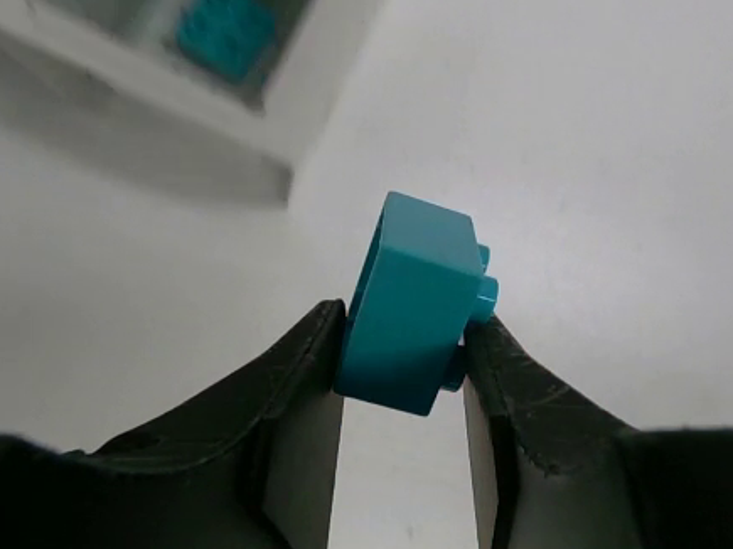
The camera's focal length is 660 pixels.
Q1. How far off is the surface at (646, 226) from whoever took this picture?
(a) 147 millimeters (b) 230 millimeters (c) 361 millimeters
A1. (c) 361 millimeters

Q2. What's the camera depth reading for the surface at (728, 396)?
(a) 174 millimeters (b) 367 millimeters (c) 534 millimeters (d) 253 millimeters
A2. (b) 367 millimeters

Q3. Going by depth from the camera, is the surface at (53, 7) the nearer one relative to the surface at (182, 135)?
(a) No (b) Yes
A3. (b) Yes

